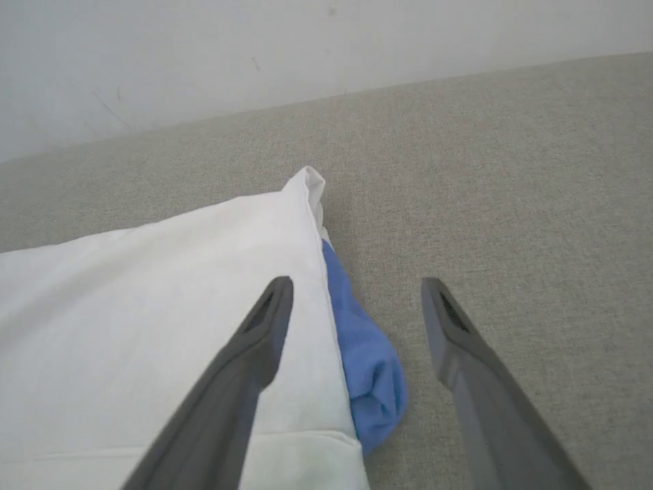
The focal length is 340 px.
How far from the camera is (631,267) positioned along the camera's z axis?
17.5cm

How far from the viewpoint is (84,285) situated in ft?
0.826

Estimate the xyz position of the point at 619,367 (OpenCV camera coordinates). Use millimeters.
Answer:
(148, 62, 152)

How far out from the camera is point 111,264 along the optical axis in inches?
10.12

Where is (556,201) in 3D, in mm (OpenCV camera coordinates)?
(155, -30, 211)

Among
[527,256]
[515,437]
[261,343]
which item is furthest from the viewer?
[527,256]

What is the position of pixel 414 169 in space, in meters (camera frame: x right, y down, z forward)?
(0.069, -0.059, 0.256)

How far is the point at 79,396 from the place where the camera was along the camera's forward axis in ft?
0.661

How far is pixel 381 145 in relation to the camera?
28.4cm

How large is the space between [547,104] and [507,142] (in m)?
0.071

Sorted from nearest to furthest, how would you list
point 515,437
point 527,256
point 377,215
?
point 515,437 < point 527,256 < point 377,215

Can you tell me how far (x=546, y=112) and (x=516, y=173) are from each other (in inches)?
3.55

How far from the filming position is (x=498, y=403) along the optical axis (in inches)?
2.55

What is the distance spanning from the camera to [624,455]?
0.135 metres

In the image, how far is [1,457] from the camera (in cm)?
19.2

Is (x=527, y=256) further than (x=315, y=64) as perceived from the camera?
No

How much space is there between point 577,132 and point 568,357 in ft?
0.622

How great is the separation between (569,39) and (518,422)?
1.887ft

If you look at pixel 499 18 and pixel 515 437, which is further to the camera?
pixel 499 18

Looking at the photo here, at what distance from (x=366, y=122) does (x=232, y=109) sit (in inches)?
12.48

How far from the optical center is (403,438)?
156mm

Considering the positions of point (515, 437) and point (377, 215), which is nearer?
point (515, 437)

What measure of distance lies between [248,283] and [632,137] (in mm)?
306
